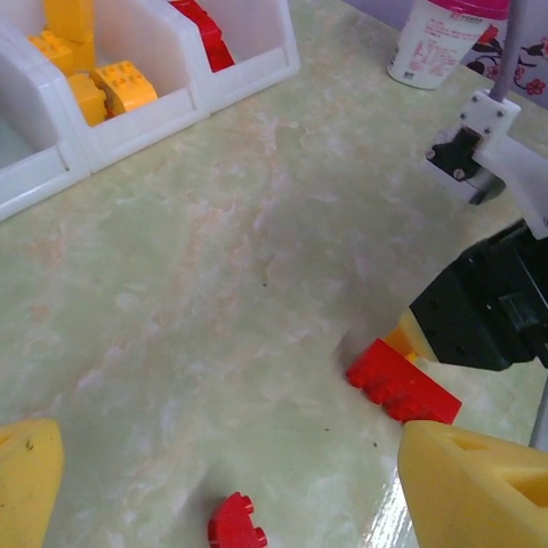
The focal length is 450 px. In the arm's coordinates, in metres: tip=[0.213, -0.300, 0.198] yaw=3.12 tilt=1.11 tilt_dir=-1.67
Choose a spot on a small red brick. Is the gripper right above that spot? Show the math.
Small red brick: at (236, 525)
Spot straight below the gripper: (176, 510)
Offset right in the picture ≈ 0.028 m
Offset up in the picture ≈ -0.008 m
Picture right, in the arm's axes = (cos(yaw), sin(yaw)) = (cos(3.12), sin(3.12)) = (-1.000, 0.022)
Picture up, in the arm's axes = (-sin(yaw), cos(yaw)) = (-0.022, -1.000)
Move = offset right × picture right + offset up × picture up = 0.028 × (-1.000, 0.022) + (-0.008) × (-0.022, -1.000) = (-0.028, 0.009) m
New position = tip + move = (0.213, -0.300) + (-0.028, 0.009) = (0.185, -0.291) m
Length of the move = √((-0.028)² + 0.009²) = 0.029 m
Lined up (within 0.02 m)? 0.029 ≥ 0.02, so no
